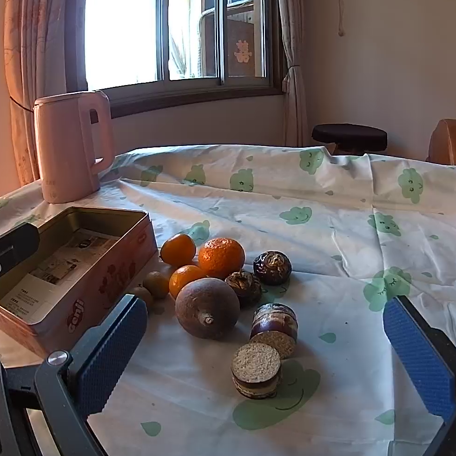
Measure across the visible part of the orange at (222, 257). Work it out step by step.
Actual size ≈ 4.5 cm
Edges: (199, 253), (244, 262)
Size in pixels = √((244 − 199)² + (262 − 253)²) = 46 px
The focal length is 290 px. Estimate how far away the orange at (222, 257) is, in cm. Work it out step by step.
Distance = focal length × actual size / size in pixels = 290 × 4.5 / 46 = 28.4 cm
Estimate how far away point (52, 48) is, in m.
0.761
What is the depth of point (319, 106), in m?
2.509
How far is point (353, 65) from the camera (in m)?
2.201
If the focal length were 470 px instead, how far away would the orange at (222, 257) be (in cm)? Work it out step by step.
Distance = focal length × actual size / size in pixels = 470 × 4.5 / 46 = 46.0 cm
